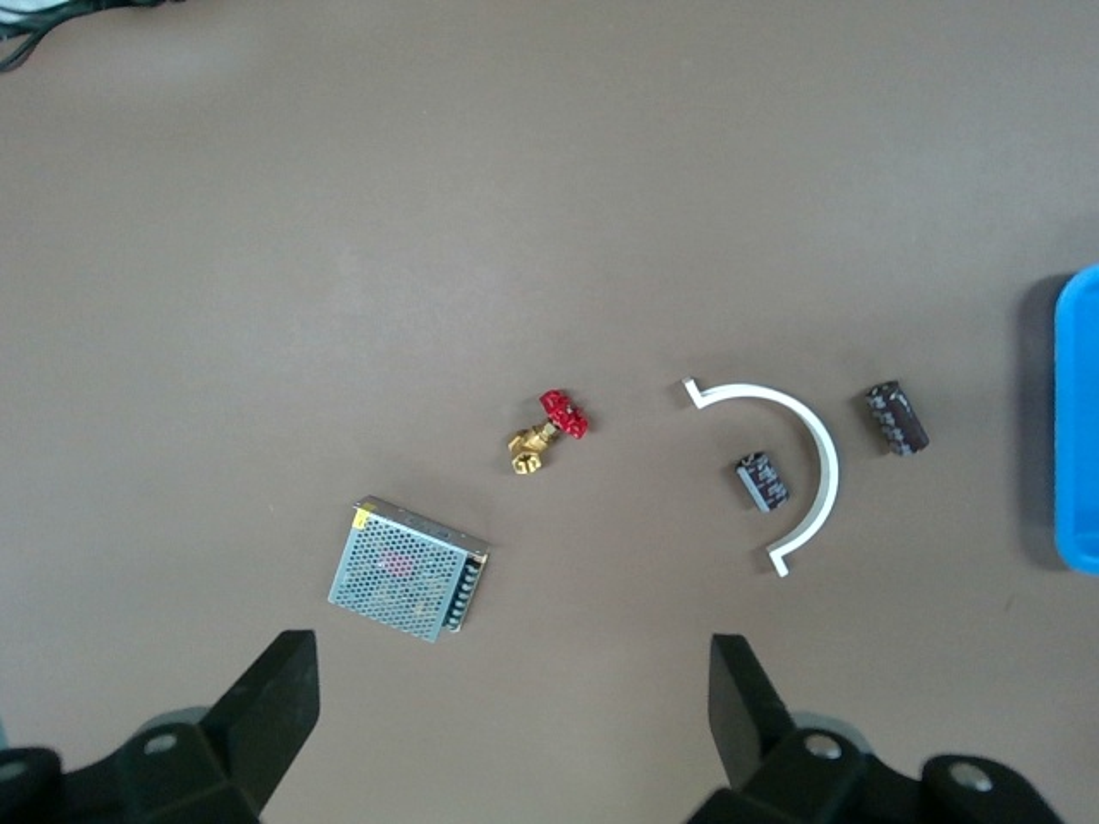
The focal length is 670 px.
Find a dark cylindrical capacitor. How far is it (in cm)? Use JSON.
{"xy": [890, 407], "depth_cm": 56.7}
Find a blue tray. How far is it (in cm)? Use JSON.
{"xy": [1074, 395], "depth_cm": 54.8}
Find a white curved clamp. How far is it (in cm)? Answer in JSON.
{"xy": [811, 524], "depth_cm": 59.2}
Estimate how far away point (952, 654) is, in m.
0.620
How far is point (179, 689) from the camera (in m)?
0.692
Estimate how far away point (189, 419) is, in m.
0.648
